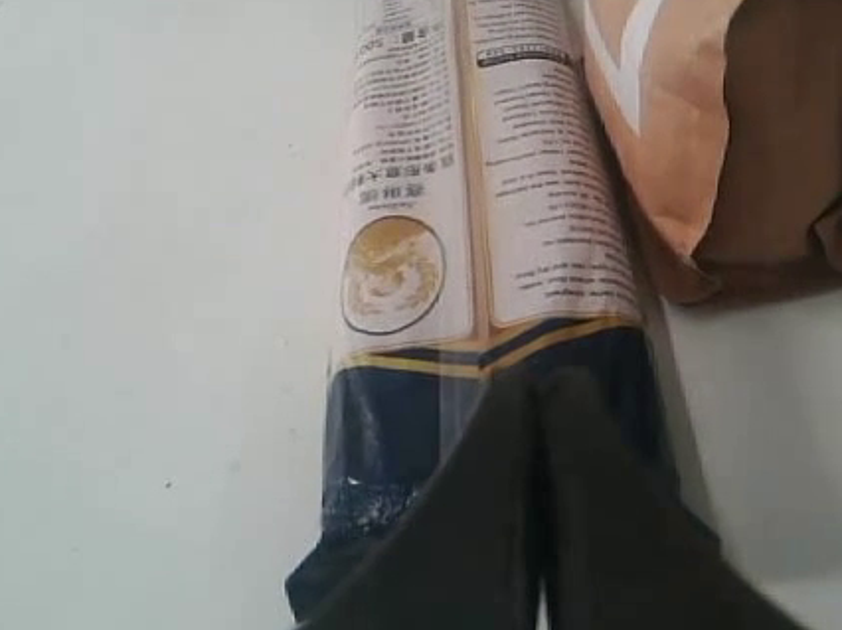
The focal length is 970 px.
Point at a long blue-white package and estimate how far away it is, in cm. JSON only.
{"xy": [483, 243], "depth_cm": 27.4}
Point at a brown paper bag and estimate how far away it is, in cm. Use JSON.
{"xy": [744, 10], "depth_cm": 21.2}
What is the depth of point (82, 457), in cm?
27.8
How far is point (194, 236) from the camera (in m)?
0.334
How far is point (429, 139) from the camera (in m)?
0.311
